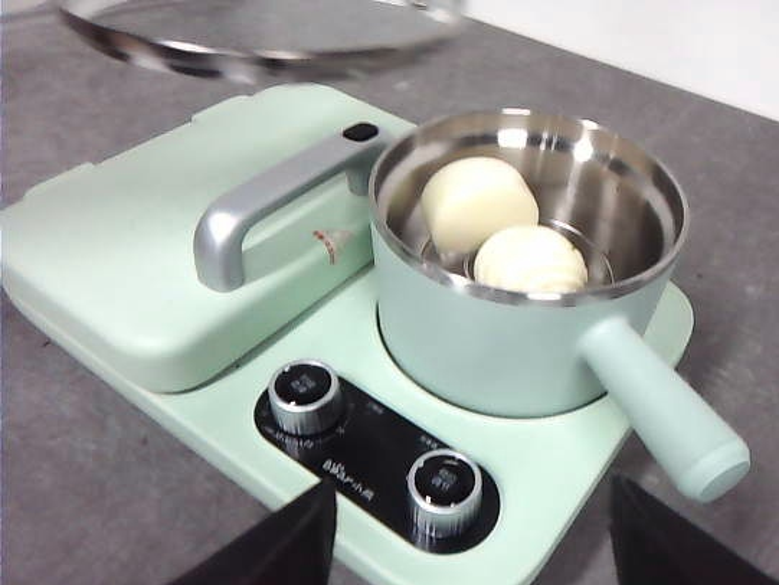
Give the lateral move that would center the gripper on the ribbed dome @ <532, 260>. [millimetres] Right 28mm
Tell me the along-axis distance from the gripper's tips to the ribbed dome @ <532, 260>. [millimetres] About 200mm
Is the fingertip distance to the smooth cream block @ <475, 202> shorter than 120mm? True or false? False
